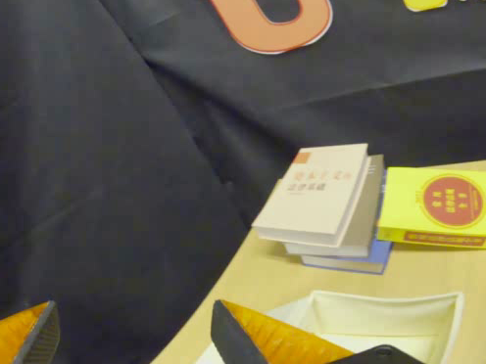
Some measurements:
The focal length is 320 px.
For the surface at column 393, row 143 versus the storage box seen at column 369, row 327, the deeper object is the surface at column 393, row 143.
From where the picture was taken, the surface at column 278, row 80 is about 83.4 cm away.
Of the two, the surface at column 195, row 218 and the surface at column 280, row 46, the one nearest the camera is the surface at column 280, row 46.
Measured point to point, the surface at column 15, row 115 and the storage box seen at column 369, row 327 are 94.7 cm apart.
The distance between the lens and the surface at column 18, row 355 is 7.2 cm.
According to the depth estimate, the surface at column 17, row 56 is 64.4 cm from the camera.
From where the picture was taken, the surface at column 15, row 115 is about 66.2 cm away.
